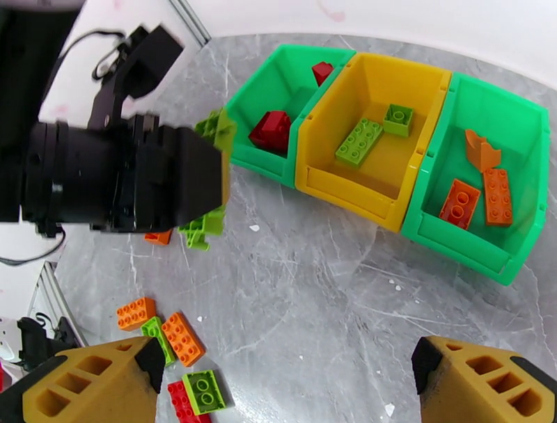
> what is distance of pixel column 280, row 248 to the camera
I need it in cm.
32
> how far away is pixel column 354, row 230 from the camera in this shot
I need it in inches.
12
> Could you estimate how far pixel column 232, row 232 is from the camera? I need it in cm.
36
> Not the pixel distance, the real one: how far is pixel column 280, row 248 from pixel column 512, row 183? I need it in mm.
278
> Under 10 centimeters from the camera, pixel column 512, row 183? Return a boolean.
false
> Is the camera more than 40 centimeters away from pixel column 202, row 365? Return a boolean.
false
